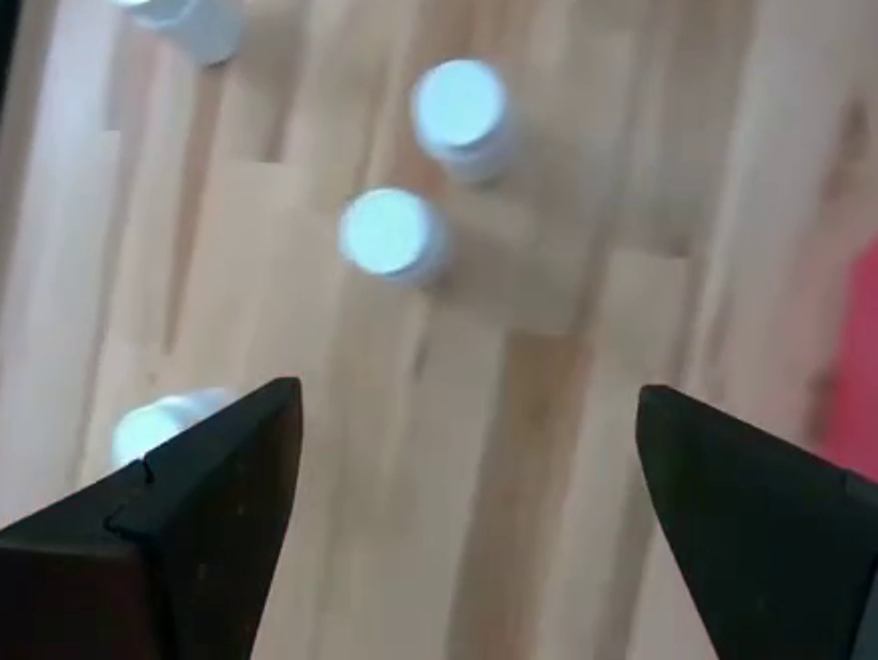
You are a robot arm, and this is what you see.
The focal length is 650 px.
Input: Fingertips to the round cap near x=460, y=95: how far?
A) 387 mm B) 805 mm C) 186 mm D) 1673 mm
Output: C)
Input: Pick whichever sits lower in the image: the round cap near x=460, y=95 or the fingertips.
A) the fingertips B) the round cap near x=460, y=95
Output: A)
